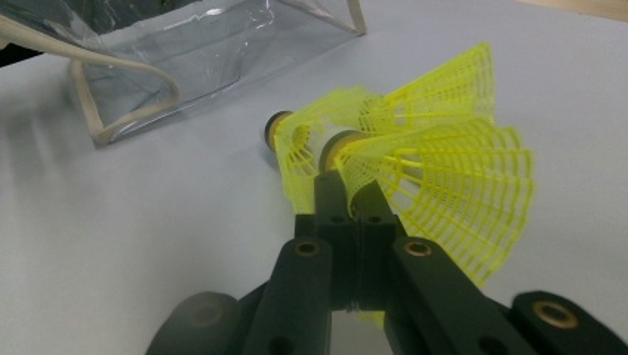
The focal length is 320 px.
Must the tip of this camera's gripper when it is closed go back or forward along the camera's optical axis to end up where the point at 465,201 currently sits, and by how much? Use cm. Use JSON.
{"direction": "forward", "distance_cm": 1.8}

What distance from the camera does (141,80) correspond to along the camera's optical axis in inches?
11.41

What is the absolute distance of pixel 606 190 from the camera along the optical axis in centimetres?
14.9

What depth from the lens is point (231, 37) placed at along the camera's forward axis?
333mm

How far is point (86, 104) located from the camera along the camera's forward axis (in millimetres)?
264

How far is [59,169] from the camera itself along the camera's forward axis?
224 mm

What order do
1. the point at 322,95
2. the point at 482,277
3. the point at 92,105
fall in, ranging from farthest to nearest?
the point at 92,105 > the point at 322,95 > the point at 482,277

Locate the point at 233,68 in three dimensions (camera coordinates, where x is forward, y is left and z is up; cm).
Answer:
(28.7, 7.1, 9.8)

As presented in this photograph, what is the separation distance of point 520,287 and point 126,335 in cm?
16.3

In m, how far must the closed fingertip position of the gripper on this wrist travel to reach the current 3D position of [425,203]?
0.054

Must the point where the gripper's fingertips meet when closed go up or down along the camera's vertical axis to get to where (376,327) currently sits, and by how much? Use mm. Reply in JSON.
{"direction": "down", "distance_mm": 46}

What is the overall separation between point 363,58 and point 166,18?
0.940 ft

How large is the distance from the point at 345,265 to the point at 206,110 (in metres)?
0.205

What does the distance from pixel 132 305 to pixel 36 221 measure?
10.2 centimetres

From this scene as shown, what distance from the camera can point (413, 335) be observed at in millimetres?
63

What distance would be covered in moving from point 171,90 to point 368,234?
8.51 inches

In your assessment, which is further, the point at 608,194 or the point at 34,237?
the point at 34,237

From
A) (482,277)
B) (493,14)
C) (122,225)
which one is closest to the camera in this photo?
(482,277)

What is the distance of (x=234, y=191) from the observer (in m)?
0.186

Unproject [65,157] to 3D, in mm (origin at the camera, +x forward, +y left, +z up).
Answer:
(233, 181, 15)

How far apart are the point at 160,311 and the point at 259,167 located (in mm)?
92

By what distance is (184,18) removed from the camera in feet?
1.300

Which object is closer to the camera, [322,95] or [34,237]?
[34,237]

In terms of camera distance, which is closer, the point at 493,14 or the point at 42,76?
the point at 493,14

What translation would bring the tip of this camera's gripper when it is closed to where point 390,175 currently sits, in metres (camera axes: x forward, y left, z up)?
(0.046, -0.029, 0.010)

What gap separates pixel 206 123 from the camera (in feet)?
0.774

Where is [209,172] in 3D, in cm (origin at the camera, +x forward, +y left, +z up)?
(20.0, 6.4, 0.4)
